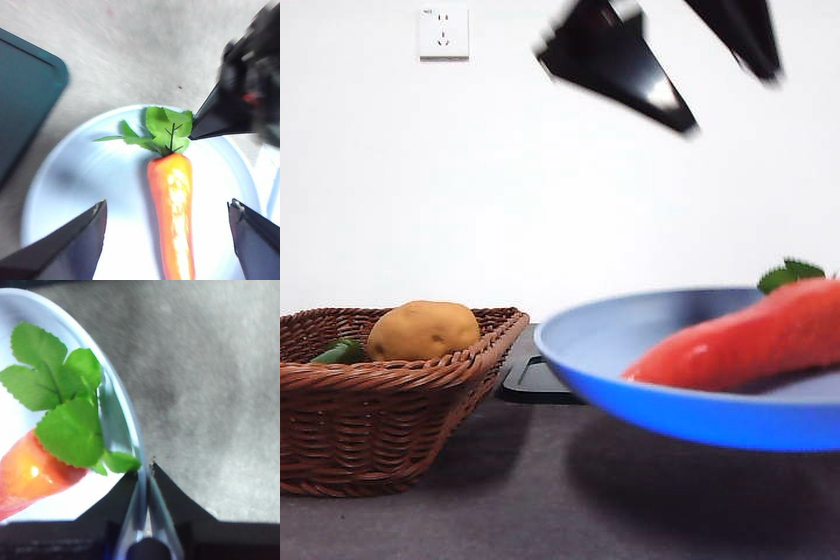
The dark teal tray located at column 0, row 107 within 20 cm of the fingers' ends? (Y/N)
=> N
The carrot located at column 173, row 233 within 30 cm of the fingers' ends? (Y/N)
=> Y
